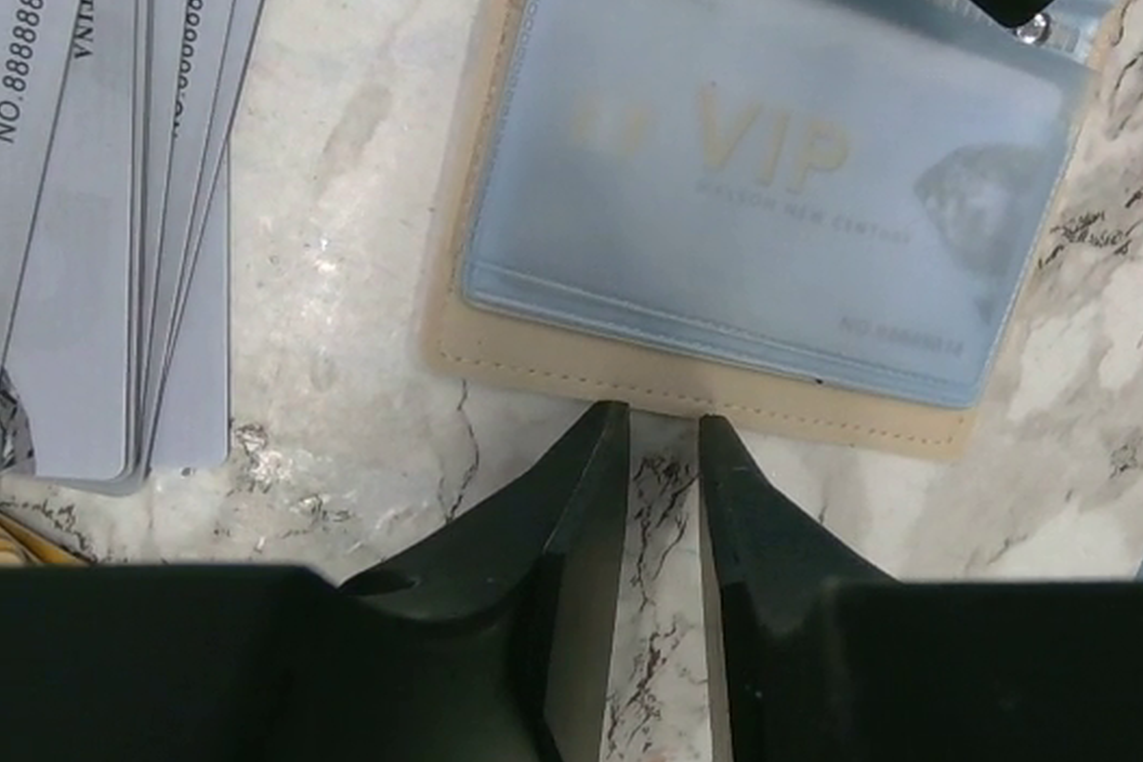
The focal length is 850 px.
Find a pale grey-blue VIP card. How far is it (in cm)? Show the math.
Position in the image: (769, 159)
Edge pixels: (509, 76), (1045, 210)
Size in the image = √((1045 − 509)² + (210 − 76)²) = 552 px
True size ≈ 10.0 cm
Depth = focal length × true size / size in the image = 850 × 10.0 / 552 = 15.4 cm
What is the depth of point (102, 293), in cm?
12.3
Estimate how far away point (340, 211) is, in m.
0.133
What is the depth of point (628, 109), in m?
0.137
